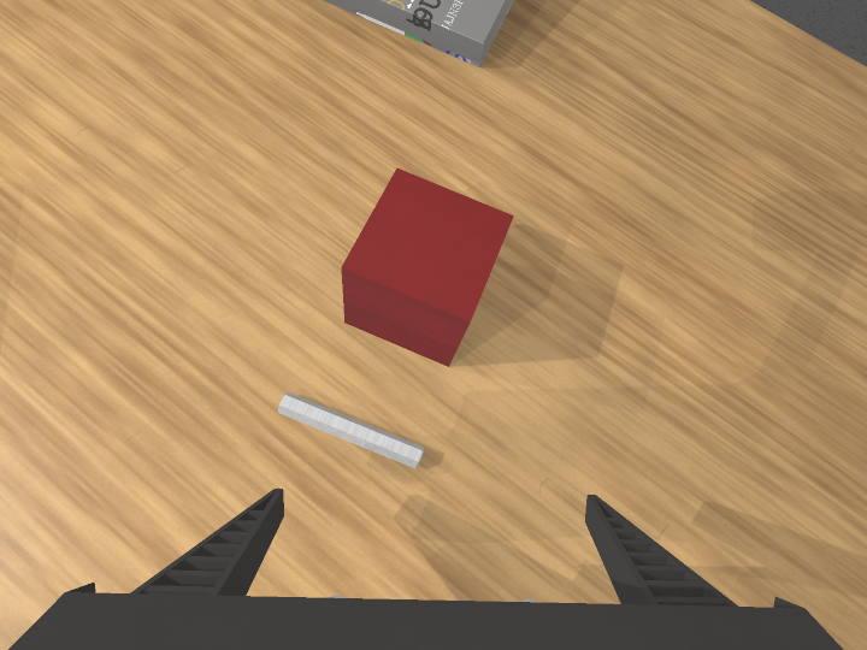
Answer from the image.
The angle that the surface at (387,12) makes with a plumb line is 12°.
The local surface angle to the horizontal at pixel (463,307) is 0°.
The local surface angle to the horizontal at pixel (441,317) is 89°.
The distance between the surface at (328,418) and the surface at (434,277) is 6.6cm.
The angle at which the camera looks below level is 66°.
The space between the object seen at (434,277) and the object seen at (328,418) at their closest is 3.5cm.
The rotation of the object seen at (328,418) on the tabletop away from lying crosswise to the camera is 21°.
